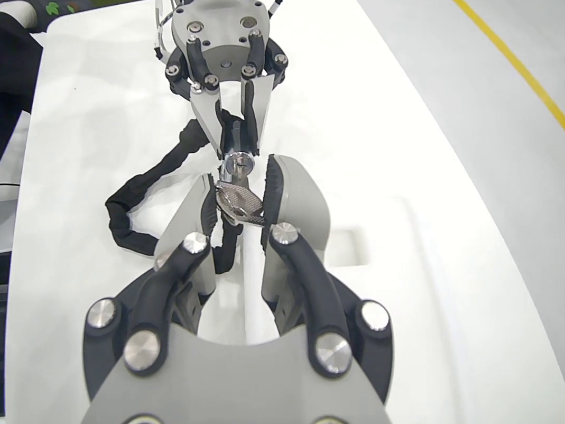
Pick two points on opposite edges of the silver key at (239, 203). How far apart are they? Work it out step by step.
Physical span ≈ 2.0 cm
Opposite edges: (235, 222), (244, 187)
Span in the image = √((244 − 235)² + (222 − 187)²) = 36 px
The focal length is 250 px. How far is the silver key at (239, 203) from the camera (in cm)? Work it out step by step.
Distance from the camera = focal length × physical span ÷ span in the image = 250 × 2.0 ÷ 36 = 13.9 cm
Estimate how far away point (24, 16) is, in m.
0.52
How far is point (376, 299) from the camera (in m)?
0.25
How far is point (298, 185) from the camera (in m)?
0.10
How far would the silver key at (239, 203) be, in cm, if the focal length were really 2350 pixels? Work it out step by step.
Distance from the camera = focal length × physical span ÷ span in the image = 2350 × 2.0 ÷ 36 = 130.6 cm
